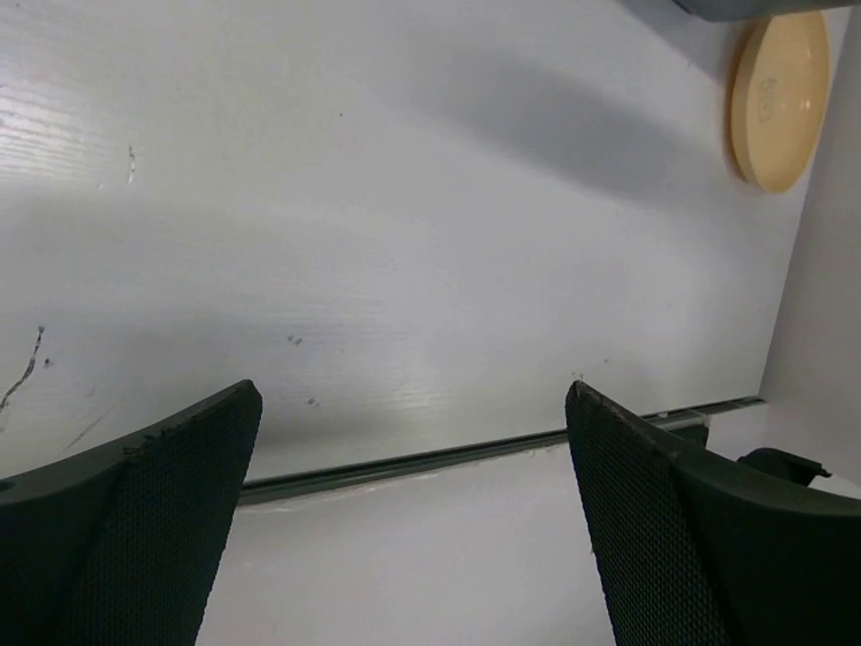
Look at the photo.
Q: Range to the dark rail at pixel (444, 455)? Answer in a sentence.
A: From where the picture was taken, the dark rail at pixel (444, 455) is about 39.1 centimetres away.
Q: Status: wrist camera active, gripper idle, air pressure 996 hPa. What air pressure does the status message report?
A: The reported air pressure is 996 hPa.
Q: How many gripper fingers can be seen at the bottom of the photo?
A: There are two gripper fingers.
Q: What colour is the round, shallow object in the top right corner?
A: Pale orange or peach.
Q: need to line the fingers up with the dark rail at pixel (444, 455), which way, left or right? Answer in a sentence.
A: To line up with the dark rail at pixel (444, 455), the gripper must shift right.
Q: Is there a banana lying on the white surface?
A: No, there isn't.
